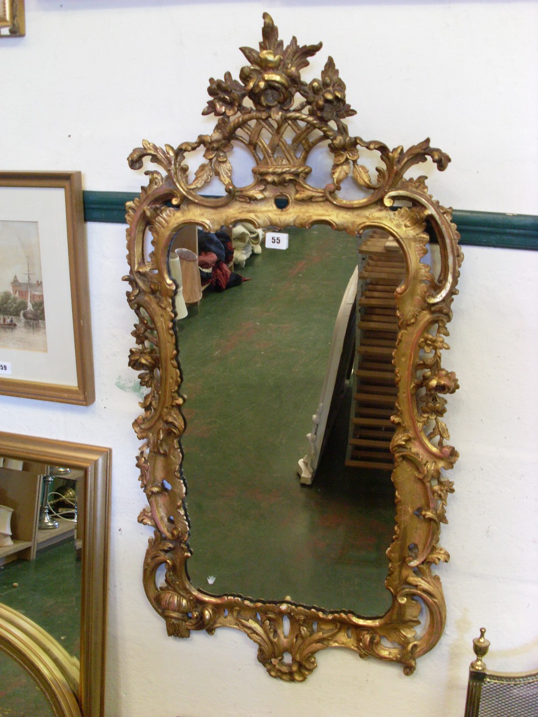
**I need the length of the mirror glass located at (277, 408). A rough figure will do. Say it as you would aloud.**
seventy-two centimetres

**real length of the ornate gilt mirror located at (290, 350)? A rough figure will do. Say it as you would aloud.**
one hundred twenty-five centimetres

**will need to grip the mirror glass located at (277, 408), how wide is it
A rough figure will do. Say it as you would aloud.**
thirty-nine centimetres

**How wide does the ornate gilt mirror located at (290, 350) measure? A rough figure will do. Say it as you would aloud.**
fifty-seven centimetres

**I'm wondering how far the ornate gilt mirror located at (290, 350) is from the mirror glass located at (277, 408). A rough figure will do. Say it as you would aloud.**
twelve centimetres

